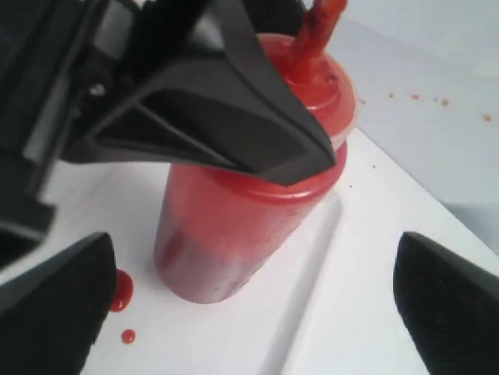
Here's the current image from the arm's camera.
Work out where to send the fingers, relative to themselves, to reach the point at (210, 337). Round it. Say it as you would aloud.
Left by three centimetres / down by thirteen centimetres / forward by eleven centimetres
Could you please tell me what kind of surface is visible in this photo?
It is a plain white surface with a few red spots on it.
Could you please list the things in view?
Red cylindrical container, black gripper parts, red spots, white surface
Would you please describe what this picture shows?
Black gripper fingers are around a red cylindrical container with a narrow red top, above a white surface dotted with red spots.
